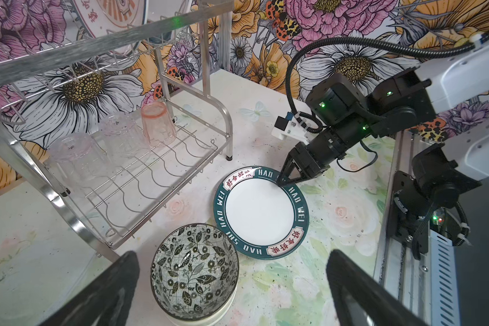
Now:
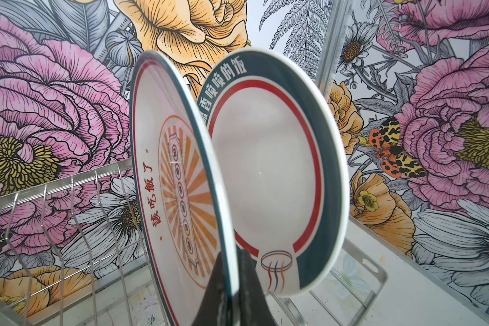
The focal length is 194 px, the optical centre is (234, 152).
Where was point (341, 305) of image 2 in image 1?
[254, 125]
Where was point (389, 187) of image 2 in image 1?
[282, 51]
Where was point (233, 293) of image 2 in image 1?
moved
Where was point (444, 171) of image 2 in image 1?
[309, 23]
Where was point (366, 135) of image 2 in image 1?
[264, 9]
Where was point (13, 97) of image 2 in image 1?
out of view
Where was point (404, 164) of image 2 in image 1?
[288, 26]
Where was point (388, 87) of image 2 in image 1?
out of view
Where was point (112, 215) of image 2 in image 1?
[53, 85]
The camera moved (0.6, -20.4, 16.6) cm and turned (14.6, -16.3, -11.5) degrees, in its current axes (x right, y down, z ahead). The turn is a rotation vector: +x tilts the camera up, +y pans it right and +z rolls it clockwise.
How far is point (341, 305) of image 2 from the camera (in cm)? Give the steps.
In image 1: (254, 125)
Lens distortion: small, but non-square pixels can throw off triangulation
Depth ≈ 41.6 cm
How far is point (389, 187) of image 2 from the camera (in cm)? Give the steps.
In image 1: (282, 51)
Lens distortion: small, but non-square pixels can throw off triangulation
Depth ≈ 55.2 cm
